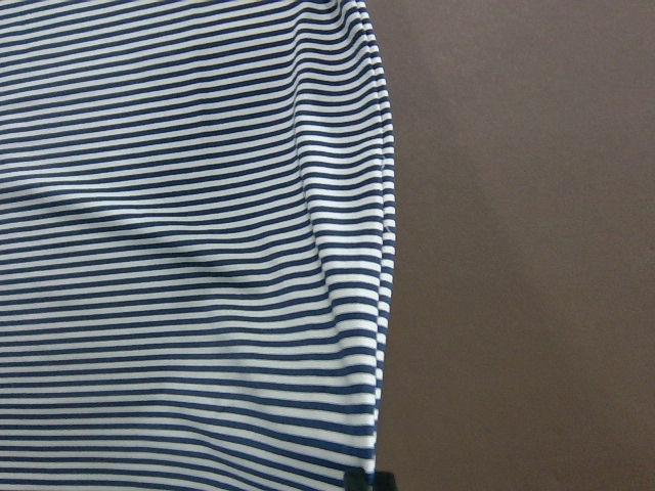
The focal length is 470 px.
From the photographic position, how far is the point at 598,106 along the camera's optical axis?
23.1cm

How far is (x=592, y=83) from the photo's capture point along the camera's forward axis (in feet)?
0.760

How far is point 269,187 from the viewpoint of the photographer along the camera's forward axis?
0.224 metres

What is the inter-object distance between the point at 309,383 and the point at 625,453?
6.25 inches

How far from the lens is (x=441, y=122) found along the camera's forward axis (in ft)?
0.800

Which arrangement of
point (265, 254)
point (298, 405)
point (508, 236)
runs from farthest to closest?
point (508, 236), point (265, 254), point (298, 405)

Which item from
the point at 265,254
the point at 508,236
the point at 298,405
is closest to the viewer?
the point at 298,405

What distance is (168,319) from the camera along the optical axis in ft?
0.715

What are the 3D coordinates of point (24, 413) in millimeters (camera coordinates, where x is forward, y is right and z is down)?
(215, -139, 78)

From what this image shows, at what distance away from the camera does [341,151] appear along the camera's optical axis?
21.2 cm

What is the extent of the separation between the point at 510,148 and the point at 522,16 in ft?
0.223

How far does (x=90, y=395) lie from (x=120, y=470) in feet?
0.116

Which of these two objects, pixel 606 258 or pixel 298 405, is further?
pixel 606 258

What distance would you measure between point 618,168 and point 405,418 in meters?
0.161

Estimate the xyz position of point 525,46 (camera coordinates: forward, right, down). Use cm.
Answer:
(23.8, 9.9, -10.0)

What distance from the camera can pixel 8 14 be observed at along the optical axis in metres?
0.262

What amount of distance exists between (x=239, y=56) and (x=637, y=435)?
0.266 meters

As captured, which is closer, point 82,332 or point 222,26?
point 82,332

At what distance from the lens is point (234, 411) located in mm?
191

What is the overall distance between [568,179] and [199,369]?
7.70 inches

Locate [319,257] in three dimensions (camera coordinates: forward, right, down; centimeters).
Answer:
(19.5, -0.4, 0.5)

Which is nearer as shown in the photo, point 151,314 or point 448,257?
point 151,314

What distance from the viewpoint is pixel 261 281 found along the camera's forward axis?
21.1 cm
